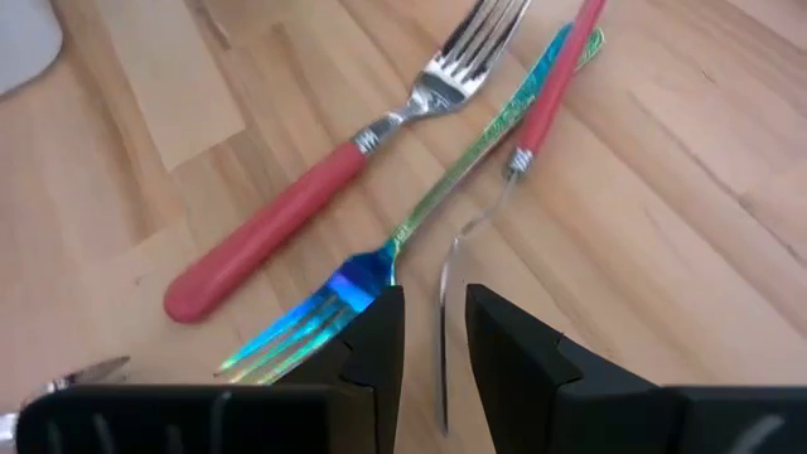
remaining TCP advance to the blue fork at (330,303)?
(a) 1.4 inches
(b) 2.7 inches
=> a
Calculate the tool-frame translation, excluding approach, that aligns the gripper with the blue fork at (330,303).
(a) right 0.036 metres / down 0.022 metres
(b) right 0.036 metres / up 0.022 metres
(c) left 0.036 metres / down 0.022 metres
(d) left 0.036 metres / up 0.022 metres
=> c
